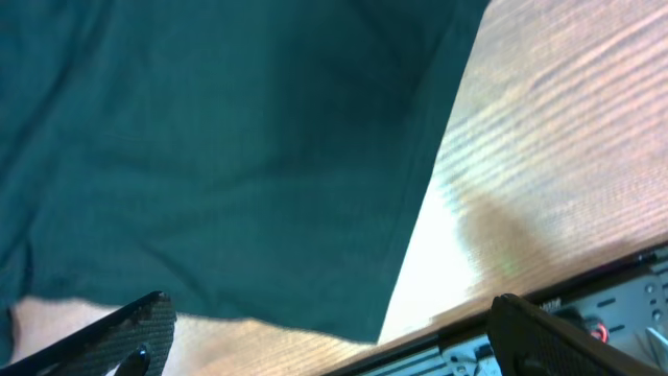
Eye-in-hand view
(1) What distance is pixel (412, 266) from the camera at? Give it in centimetres.
Solution: 31.8
(2) Depth reading at pixel (245, 108)? Give it in centimetres.
Solution: 24.4
(3) Hey, which is nearer the camera, pixel (545, 53) or pixel (179, 198)?
Solution: pixel (545, 53)
(4) Give me the depth of pixel (563, 280). Give it in centimetres.
Solution: 31.6
(5) how far away is pixel (251, 126) from the camera in this shot
Give it in centimetres.
Solution: 25.1
(6) Where along the depth axis is pixel (56, 104), counting from the camera? Give it in centimetres.
Solution: 24.4
